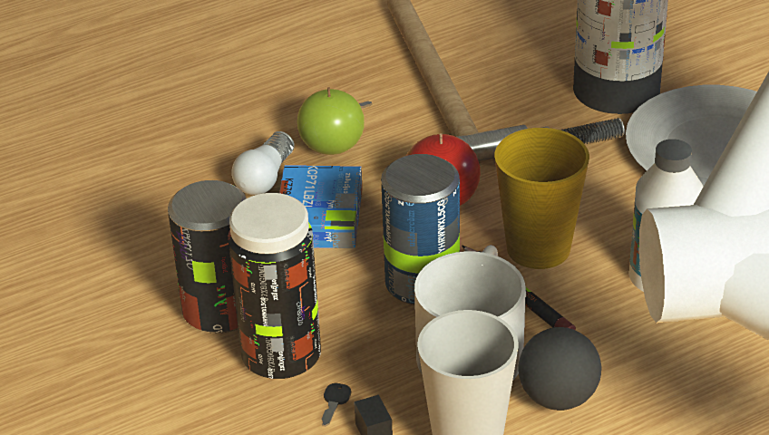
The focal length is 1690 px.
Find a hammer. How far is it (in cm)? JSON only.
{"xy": [443, 83], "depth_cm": 169.2}
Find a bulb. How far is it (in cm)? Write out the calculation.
Position in the image: (261, 164)
Edge pixels: (251, 149), (276, 174)
Apparent span = √((276 - 251)² + (174 - 149)²) = 35 px
True span ≈ 3.3 cm
Depth = focal length × true span / apparent span = 1690 × 3.3 / 35 = 159.3 cm
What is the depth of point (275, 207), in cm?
133.9
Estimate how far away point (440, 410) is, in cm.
128.1
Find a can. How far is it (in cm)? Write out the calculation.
Position in the image: (205, 253)
Edge pixels: (199, 329), (208, 181)
Apparent span = √((208 - 199)² + (329 - 181)²) = 148 px
True span ≈ 13.1 cm
Depth = focal length × true span / apparent span = 1690 × 13.1 / 148 = 149.6 cm
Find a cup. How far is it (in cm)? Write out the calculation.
Position in the image: (540, 205)
Edge pixels: (542, 128), (542, 268)
Apparent span = 268 - 128 = 140 px
True span ≈ 12.5 cm
Depth = focal length × true span / apparent span = 1690 × 12.5 / 140 = 150.9 cm
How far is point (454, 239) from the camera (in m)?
1.441
